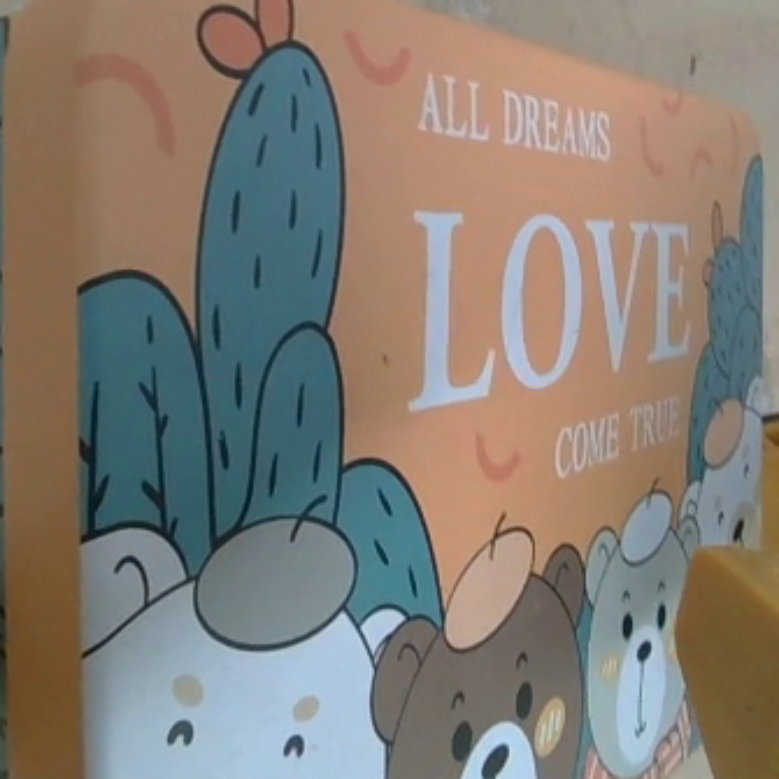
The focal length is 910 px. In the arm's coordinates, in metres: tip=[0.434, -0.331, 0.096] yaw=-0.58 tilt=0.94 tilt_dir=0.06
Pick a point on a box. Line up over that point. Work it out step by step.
Box: pixel (296, 326)
Where the gripper would land: (297, 598)
Gap right in the picture: about -0.001 m
Gap up in the picture: about 0.028 m
Picture right, in the arm's axes = (cos(yaw), sin(yaw)) = (cos(-0.58), sin(-0.58)) = (0.836, -0.548)
Picture up, in the arm's axes = (-sin(yaw), cos(yaw)) = (0.548, 0.836)
Move = gap right * picture right + gap up * picture up = -0.001 * (0.836, -0.548) + 0.028 * (0.548, 0.836) = (0.015, 0.024) m
New position = tip + move = (0.434, -0.331) + (0.015, 0.024) = (0.449, -0.307) m
Length of the move = sqrt(0.015^2 + 0.024^2) = 0.028 m
Lined up before moving (within 0.02 m)? 0.028 >= 0.02, so no
